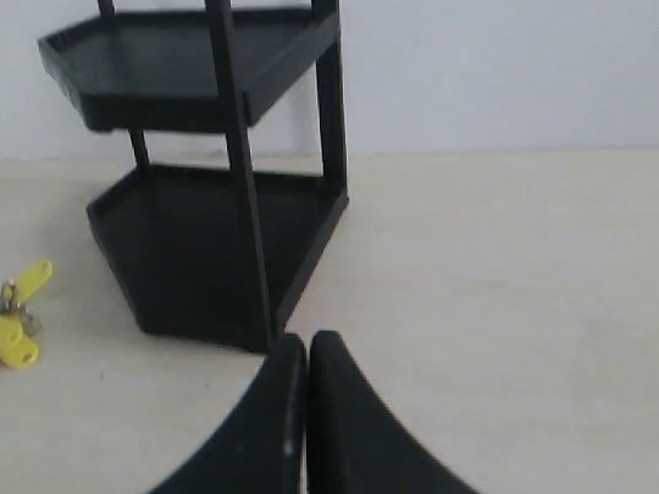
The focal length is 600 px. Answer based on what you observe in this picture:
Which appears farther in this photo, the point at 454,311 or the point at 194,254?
the point at 194,254

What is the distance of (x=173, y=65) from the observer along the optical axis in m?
0.40

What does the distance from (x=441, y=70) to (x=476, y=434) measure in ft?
1.33

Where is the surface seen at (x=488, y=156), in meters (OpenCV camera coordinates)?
(0.177, -0.101, 0.673)

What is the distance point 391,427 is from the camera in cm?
8.5

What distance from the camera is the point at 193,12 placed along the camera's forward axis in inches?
21.47

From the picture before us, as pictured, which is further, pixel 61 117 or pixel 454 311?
pixel 61 117

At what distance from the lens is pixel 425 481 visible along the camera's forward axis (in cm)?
7.1

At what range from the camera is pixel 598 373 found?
1.297 ft

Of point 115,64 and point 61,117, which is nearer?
point 115,64

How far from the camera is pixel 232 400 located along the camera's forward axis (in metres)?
0.40

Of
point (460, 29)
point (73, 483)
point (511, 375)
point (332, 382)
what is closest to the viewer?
point (332, 382)

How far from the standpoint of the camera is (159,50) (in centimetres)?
44.5

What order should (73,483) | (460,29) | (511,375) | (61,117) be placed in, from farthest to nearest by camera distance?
(61,117) > (460,29) > (511,375) > (73,483)

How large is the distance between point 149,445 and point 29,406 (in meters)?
0.10

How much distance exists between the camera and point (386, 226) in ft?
1.84

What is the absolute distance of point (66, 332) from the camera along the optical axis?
0.46 metres

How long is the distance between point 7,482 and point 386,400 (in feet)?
0.75

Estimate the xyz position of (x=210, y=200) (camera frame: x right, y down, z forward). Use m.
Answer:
(-0.119, -0.046, 0.596)

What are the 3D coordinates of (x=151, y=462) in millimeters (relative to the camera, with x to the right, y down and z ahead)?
(-104, 126, 360)

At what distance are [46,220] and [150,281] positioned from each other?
0.21 metres

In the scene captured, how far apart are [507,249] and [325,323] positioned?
0.18 meters

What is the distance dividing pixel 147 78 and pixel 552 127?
452 millimetres
